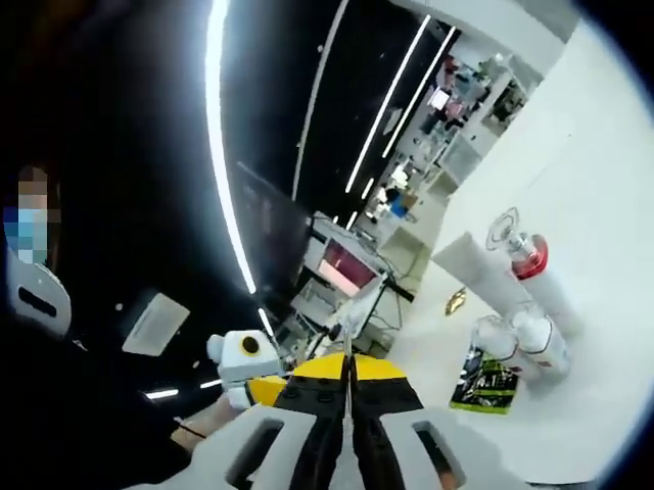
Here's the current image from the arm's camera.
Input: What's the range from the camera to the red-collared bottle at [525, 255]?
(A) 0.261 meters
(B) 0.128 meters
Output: B
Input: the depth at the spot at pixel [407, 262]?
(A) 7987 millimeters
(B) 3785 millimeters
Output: B
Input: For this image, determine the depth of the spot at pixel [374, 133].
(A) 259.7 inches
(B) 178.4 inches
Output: B
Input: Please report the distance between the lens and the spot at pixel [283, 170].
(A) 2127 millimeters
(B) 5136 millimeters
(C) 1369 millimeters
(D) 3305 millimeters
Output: D
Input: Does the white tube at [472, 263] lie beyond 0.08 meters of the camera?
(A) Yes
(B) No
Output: A
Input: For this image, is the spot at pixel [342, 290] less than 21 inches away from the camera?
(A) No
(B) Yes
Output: A
